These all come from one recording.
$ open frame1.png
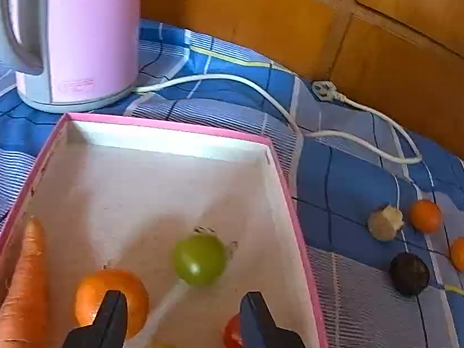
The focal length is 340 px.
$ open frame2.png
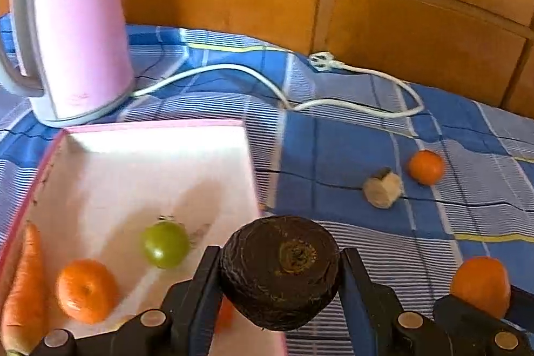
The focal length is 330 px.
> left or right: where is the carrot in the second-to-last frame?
left
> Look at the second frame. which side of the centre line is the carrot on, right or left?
left
